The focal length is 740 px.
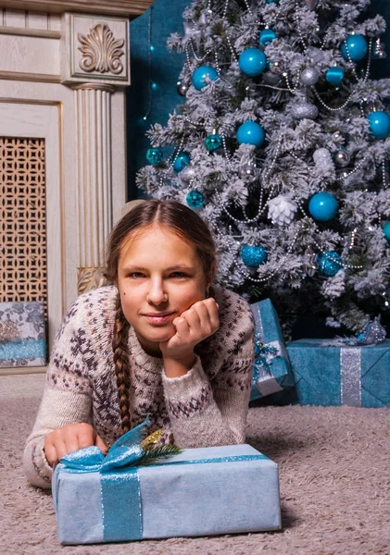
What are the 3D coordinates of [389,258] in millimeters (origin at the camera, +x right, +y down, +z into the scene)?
(580, -57, 2217)

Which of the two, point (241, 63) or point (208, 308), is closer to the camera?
point (208, 308)

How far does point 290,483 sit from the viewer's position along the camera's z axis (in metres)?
1.27

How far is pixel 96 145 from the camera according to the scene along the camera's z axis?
8.31ft

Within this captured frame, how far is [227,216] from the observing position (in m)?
2.35

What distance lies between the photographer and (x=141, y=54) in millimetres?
2875

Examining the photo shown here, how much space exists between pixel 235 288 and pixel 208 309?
1230 mm

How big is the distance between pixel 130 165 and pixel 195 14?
641mm

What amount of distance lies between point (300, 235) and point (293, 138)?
0.29 meters

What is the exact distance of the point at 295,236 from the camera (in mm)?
2182

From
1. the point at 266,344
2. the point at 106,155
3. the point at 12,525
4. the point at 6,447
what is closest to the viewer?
the point at 12,525

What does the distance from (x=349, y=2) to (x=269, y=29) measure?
0.30 m

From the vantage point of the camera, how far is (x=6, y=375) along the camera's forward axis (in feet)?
8.08

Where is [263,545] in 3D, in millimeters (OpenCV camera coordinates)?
(87, 340, 943)

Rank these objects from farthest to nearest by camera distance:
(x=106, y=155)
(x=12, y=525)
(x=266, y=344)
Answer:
(x=106, y=155) > (x=266, y=344) > (x=12, y=525)

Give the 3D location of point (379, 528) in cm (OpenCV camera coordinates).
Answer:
(25, 35, 103)

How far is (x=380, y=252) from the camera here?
221cm

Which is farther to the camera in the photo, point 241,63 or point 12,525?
point 241,63

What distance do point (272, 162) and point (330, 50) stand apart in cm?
42

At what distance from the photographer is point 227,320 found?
126cm

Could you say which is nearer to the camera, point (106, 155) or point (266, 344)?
point (266, 344)

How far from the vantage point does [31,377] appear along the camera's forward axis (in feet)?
8.11

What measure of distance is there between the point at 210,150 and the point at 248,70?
0.87 ft
